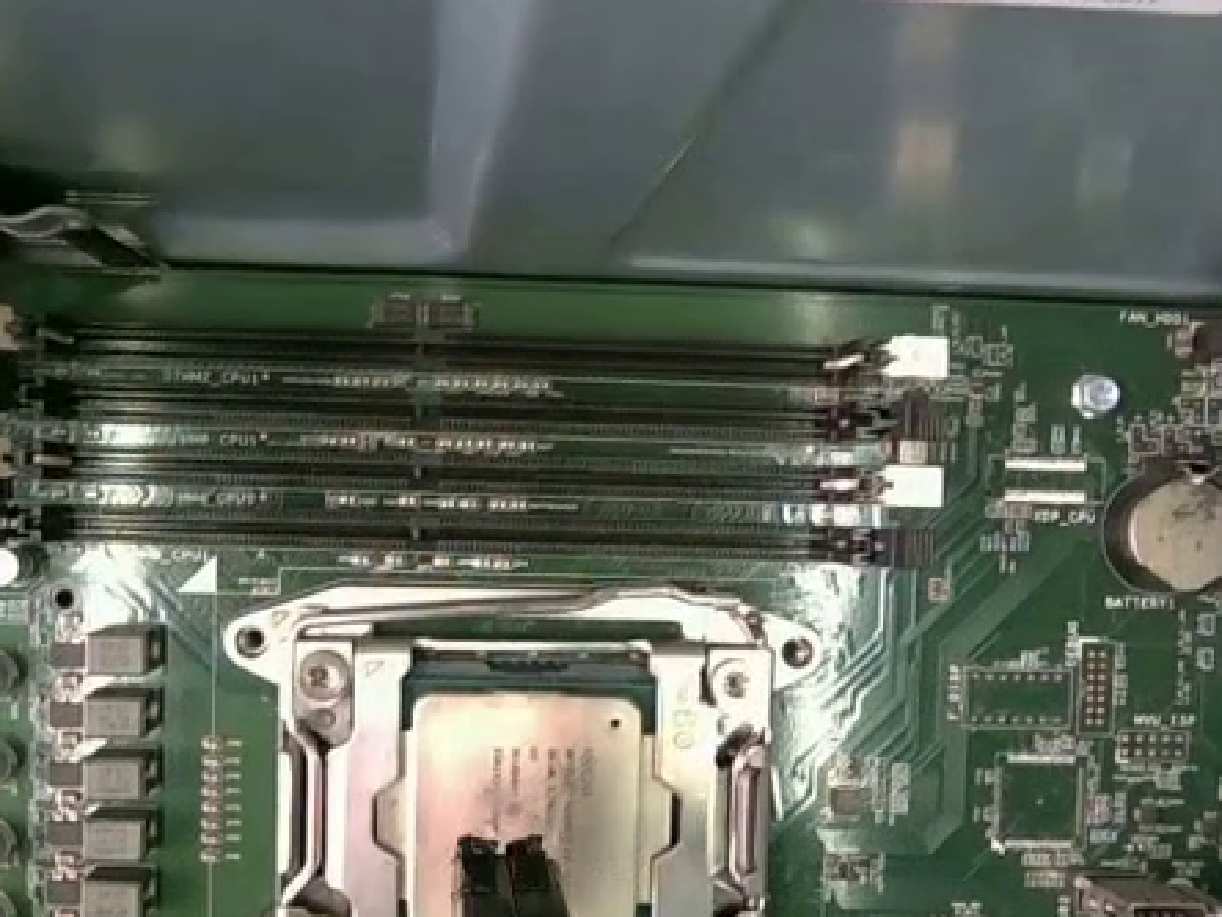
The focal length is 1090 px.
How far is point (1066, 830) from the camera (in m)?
0.196
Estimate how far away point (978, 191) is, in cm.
14.0
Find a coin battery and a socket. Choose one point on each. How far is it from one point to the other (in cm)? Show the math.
Coin battery: at (1168, 524), depth ≈ 18.9 cm
Socket: at (312, 797), depth ≈ 18.6 cm
Difference in the image plane ≈ 15.6 cm
Depth difference = 18.9 - 18.6 = 0.3 cm
Straight-line distance = sqrt(difference in the image plane^2 + depth difference^2) = sqrt(15.6^2 + 0.3^2) = 15.6 cm
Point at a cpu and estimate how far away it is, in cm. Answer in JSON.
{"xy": [540, 797], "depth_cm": 18.4}
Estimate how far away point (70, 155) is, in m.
0.146
